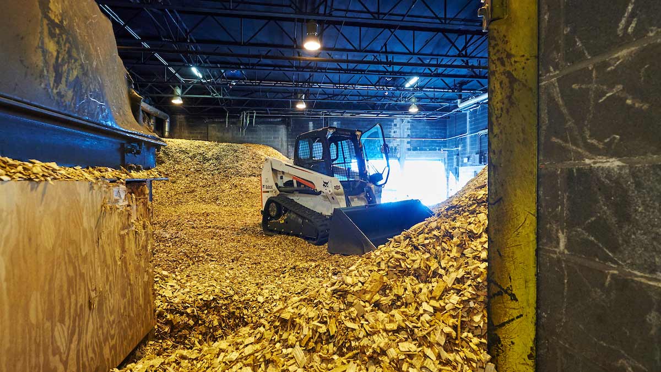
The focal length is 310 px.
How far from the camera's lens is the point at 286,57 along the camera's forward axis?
997 centimetres

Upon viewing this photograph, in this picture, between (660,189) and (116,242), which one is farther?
(116,242)

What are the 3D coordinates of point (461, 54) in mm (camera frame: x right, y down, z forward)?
(4481, -4509, 10680)

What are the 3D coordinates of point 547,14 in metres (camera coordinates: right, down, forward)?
(0.96, -0.75, 1.37)

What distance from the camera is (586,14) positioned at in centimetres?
119

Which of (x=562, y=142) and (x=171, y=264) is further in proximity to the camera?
(x=171, y=264)

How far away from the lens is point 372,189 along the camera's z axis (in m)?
7.46

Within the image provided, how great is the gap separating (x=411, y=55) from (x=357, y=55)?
314cm

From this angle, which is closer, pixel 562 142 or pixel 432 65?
pixel 562 142

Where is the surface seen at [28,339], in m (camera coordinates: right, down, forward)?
(-1.44, 0.73, 1.49)

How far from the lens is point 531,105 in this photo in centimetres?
144

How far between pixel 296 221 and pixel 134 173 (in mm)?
4411

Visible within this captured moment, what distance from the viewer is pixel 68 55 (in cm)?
210

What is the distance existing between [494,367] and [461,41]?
483 inches

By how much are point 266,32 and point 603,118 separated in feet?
36.6

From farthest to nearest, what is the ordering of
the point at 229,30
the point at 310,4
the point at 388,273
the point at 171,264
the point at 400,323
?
1. the point at 229,30
2. the point at 310,4
3. the point at 171,264
4. the point at 388,273
5. the point at 400,323

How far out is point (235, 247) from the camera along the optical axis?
20.3 feet

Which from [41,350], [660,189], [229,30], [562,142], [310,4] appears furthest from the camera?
[229,30]

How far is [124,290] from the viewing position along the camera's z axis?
2.38 metres

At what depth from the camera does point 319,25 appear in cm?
945

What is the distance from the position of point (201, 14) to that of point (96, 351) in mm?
8795

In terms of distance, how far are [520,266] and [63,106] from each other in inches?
110

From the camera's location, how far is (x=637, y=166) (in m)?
1.01
